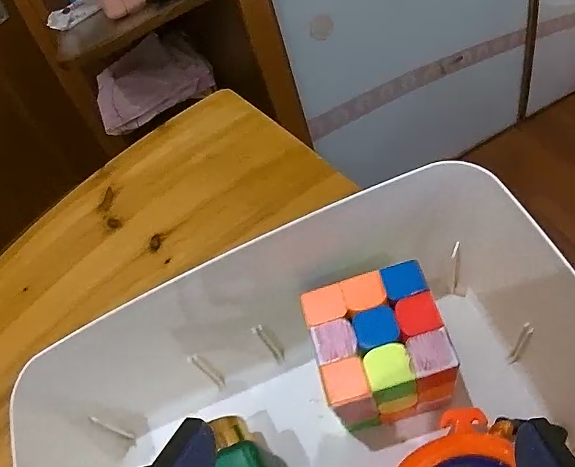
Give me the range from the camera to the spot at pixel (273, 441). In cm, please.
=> Its depth is about 20.7 centimetres.
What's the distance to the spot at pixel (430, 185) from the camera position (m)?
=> Looks like 0.182 metres.
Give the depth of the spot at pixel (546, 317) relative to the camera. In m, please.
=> About 0.154 metres from the camera.
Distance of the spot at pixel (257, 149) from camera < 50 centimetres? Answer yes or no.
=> yes
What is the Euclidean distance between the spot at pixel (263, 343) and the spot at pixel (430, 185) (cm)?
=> About 11.7 centimetres, straight-line.
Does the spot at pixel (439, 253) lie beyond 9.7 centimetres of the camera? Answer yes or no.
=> yes
